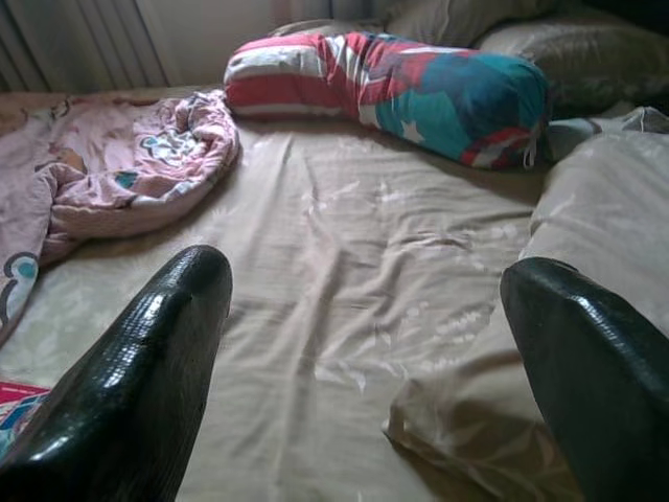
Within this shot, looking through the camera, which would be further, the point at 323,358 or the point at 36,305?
the point at 36,305

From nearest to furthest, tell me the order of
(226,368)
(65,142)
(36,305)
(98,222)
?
(226,368)
(36,305)
(98,222)
(65,142)

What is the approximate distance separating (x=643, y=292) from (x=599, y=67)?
26.07 inches

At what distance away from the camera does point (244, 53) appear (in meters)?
1.064

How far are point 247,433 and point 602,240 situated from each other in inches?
17.43

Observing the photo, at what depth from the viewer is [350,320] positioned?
548mm

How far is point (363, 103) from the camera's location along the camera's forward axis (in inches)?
36.35

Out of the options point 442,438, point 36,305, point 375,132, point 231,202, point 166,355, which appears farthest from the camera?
point 375,132

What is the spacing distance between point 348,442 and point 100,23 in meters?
1.539

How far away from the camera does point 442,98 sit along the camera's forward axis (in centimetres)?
76.4

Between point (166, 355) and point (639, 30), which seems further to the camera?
point (639, 30)

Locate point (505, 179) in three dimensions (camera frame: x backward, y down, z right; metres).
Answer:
(-0.765, -0.132, 0.307)

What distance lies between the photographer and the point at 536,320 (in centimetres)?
8.8

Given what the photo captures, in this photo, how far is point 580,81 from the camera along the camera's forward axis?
86.1 centimetres

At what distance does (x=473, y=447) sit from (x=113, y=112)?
129.7 cm

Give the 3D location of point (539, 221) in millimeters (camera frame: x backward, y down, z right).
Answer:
(-570, -41, 276)

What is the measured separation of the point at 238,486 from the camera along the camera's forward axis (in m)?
0.391

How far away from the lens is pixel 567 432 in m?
0.078

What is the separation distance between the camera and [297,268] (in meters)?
0.647

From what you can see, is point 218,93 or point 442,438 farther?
point 218,93

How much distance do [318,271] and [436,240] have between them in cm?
19.6

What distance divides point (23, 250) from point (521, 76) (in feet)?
2.797

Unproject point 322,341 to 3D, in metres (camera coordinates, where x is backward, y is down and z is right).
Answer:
(-0.524, 0.112, -0.018)
